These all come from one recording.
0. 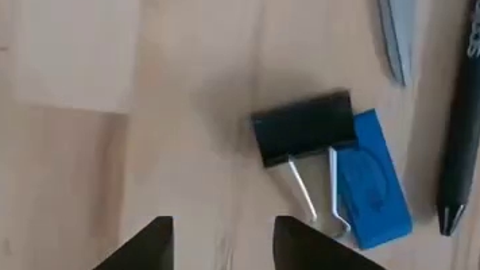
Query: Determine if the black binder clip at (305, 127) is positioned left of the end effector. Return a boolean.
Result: False
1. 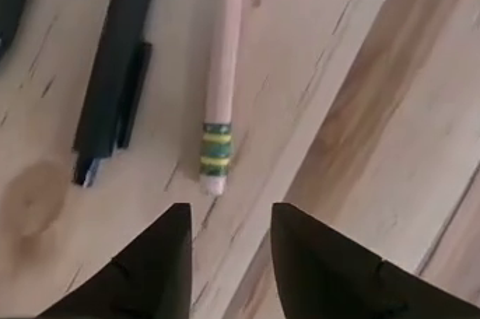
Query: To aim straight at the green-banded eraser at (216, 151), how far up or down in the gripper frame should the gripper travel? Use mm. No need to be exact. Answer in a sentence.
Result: Move 9 mm up.
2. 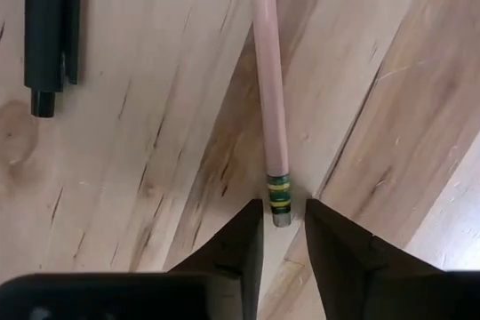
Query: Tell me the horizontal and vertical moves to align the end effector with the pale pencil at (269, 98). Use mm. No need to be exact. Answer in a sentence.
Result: It needs 7 mm left and 42 mm up.
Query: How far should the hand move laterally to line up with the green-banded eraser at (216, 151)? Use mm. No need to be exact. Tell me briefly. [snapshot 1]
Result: Estimate: 4 mm left.
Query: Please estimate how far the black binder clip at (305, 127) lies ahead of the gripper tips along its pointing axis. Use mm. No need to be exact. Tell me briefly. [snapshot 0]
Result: 44 mm in the pointing direction.
